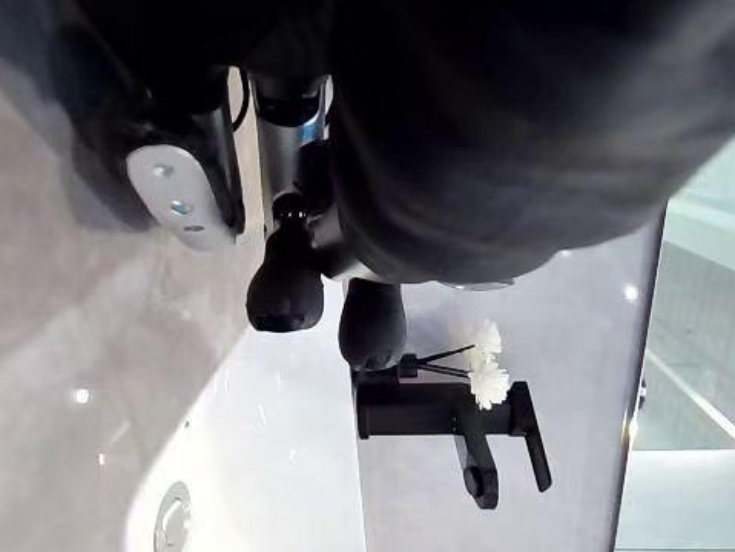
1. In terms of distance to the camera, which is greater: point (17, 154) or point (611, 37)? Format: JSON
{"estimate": "point (17, 154)"}
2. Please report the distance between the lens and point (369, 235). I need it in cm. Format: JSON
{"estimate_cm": 9.4}
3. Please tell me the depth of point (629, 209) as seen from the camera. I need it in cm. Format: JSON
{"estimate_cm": 7.8}
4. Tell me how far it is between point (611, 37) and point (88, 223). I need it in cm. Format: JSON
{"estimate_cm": 14.0}
